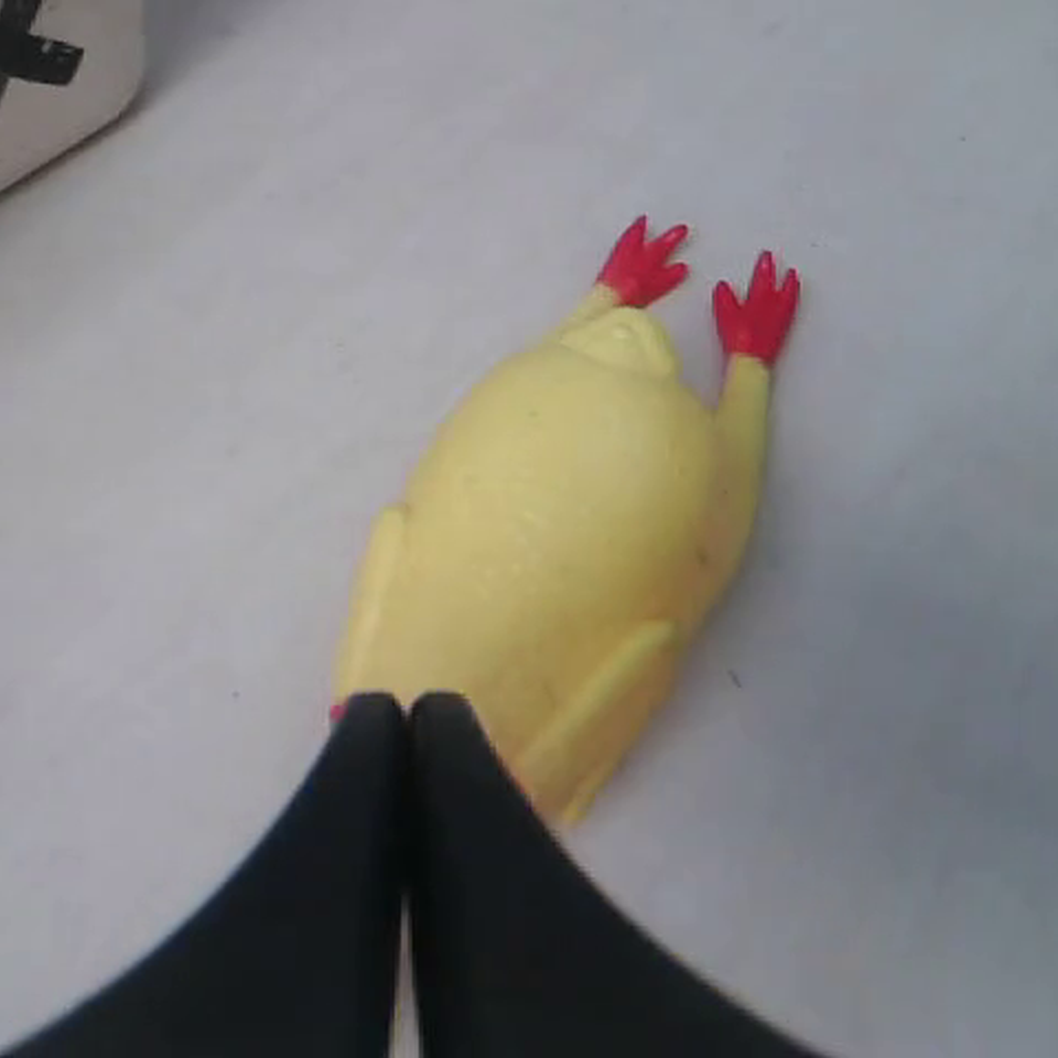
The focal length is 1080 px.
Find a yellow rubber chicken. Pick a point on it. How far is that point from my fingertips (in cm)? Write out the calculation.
Where the fingertips would meet: at (413, 769), depth ≈ 12.0 cm
Yellow rubber chicken: at (565, 538), depth ≈ 24.5 cm
Forward = object depth − fingertip depth = 24.5 − 12.0 = 12.5 cm
Right of the fingertips ≈ 3.6 cm
Down from the fingertips ≈ -1.9 cm
Total distance = √(forward² + right² + down²) = √(12.5² + 3.6² + (-1.9)²) = 13.1 cm
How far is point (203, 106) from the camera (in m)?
0.43
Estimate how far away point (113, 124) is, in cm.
42.4
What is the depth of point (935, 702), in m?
0.30
